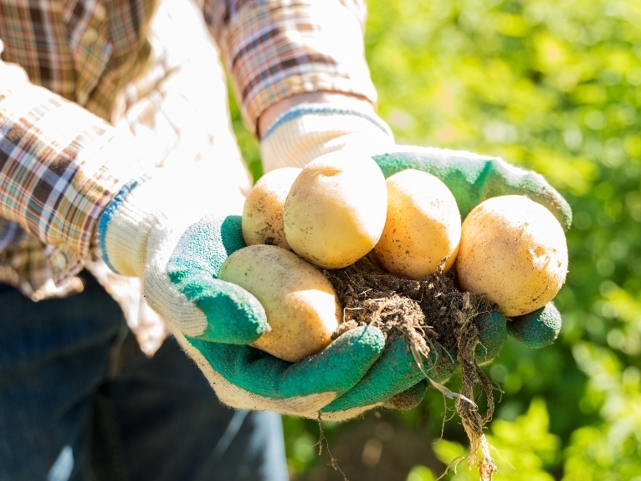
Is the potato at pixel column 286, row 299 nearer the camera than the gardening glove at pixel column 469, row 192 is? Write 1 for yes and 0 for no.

1

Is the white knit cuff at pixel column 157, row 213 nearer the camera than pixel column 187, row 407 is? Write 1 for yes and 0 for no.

1

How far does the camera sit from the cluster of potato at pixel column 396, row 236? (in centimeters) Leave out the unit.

74.1

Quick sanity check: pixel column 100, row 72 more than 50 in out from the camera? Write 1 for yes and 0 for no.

0

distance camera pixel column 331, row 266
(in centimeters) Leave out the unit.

72.3

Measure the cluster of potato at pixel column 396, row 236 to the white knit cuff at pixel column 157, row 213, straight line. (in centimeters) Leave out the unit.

15.3

